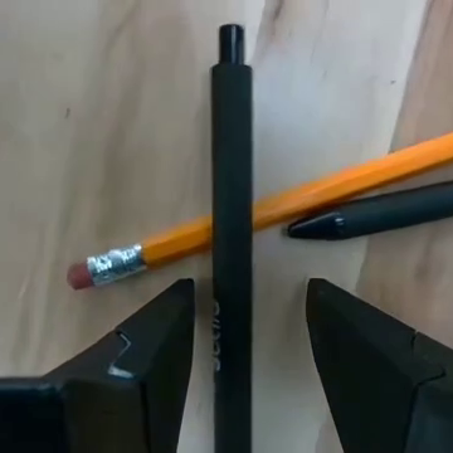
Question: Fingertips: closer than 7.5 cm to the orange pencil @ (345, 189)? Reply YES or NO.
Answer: YES

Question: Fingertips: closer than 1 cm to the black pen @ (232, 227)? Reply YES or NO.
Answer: NO

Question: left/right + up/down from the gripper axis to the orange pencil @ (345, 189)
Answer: 2.2 cm to the right and 2.9 cm up

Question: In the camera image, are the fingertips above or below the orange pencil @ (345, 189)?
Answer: below

